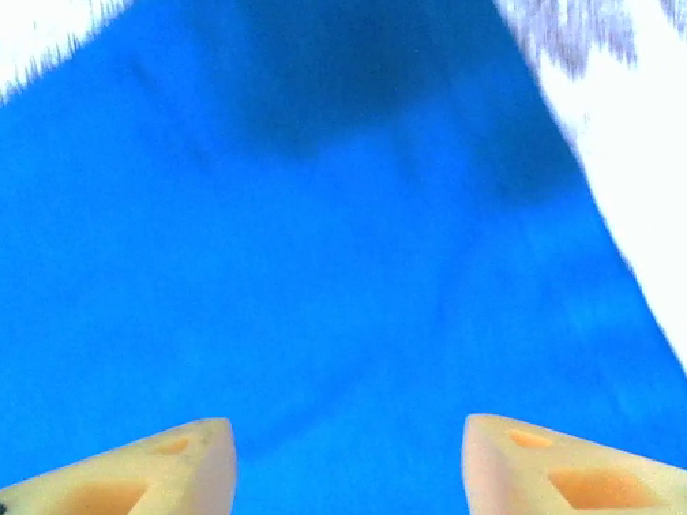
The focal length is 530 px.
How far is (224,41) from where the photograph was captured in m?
0.141

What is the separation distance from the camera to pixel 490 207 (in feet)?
0.463

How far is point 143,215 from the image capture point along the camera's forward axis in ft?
0.514

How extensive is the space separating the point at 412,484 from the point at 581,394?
2.25 inches

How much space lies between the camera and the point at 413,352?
0.507 feet

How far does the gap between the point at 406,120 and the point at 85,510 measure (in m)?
0.110

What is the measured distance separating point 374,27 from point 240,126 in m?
0.044

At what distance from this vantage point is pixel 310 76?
0.140 m

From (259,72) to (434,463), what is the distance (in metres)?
0.124

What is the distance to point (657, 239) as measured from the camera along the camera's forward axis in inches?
5.38

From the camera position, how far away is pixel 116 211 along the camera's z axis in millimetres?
158

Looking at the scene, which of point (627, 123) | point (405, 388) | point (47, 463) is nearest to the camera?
point (627, 123)

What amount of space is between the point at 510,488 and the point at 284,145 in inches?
4.06

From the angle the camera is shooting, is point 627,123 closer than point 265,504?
Yes

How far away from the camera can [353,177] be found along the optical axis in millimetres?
145

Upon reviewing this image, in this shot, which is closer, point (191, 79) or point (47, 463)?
point (191, 79)

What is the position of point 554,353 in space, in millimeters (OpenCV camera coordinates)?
(59, 27, 148)

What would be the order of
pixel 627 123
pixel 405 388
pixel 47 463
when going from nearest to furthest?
1. pixel 627 123
2. pixel 405 388
3. pixel 47 463

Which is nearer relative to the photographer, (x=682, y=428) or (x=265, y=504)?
(x=682, y=428)

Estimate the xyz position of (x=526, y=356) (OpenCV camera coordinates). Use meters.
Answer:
(0.051, 0.028, 0.150)

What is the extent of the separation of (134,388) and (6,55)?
10.8cm

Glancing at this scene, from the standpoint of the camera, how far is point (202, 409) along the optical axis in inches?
6.70

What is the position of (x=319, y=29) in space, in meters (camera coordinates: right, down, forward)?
(-0.006, -0.060, 0.137)
